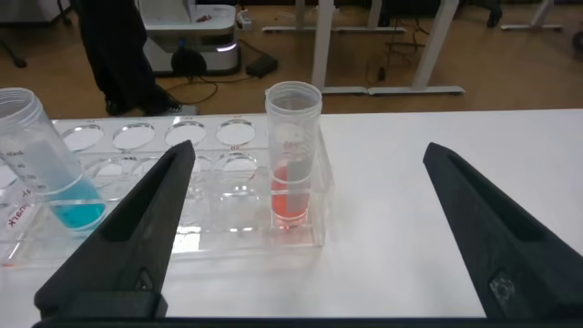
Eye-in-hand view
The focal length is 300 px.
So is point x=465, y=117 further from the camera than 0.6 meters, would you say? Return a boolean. False
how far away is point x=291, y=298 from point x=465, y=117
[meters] About 0.300 meters
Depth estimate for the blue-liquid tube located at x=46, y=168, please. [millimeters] About 163 millimeters
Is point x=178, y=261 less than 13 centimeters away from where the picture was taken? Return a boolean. False
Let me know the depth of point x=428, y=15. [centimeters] About 273.6 centimeters
